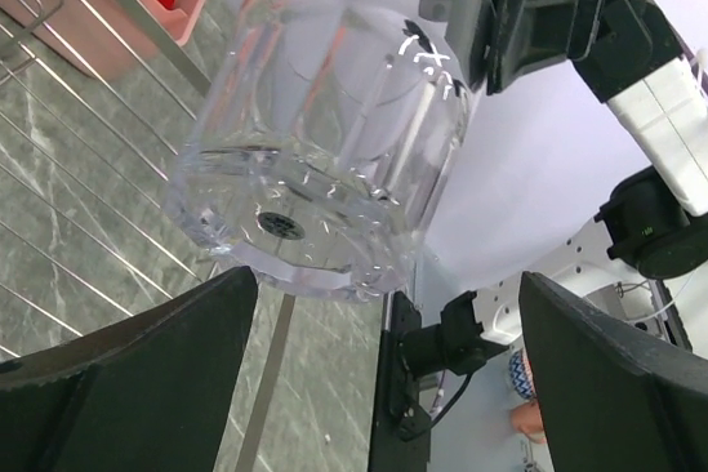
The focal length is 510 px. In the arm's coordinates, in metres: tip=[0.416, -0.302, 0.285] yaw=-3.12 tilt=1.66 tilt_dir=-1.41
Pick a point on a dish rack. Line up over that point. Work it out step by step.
Dish rack: pixel (90, 252)
Where the gripper would land: left of the image
Error right in the image ~ -0.003 m
Error up in the image ~ 0.150 m
Image right, in the arm's axes = (cos(yaw), sin(yaw)) = (cos(-3.12), sin(-3.12)) = (-1.000, -0.022)
Image up, in the arm's axes = (-sin(yaw), cos(yaw)) = (0.022, -1.000)
Move = error right * image right + error up * image up = -0.003 * (-1.000, -0.022) + 0.150 * (0.022, -1.000) = (0.006, -0.150) m
Goal = tip + move = (0.416, -0.302) + (0.006, -0.150) = (0.422, -0.452) m
Distance to move = sqrt(0.006**2 + (-0.150)**2) = 0.150 m
Lined up already (within 0.02 m)? 0.150 >= 0.02, so no
